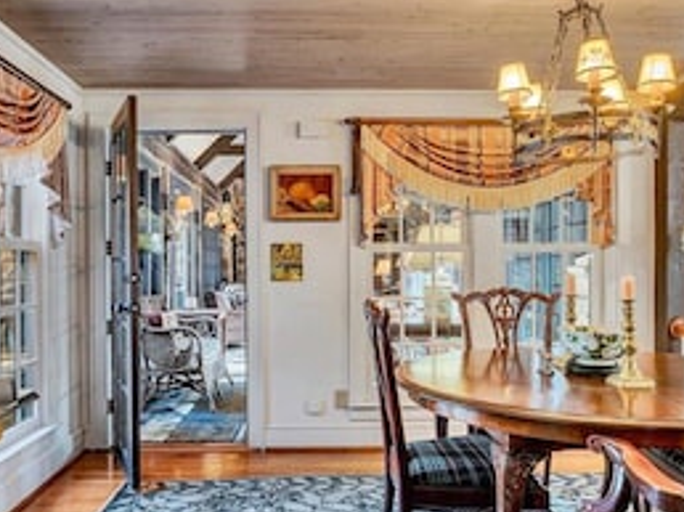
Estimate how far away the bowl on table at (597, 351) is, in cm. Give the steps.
Opposite edges: (565, 351), (623, 351)
Physical size: about 20.8 cm
Size in the image = 623 - 565 = 58 px
Focal length: about 750 px
Depth = focal length * physical size / size in the image = 750 * 20.8 / 58 = 269.0 cm
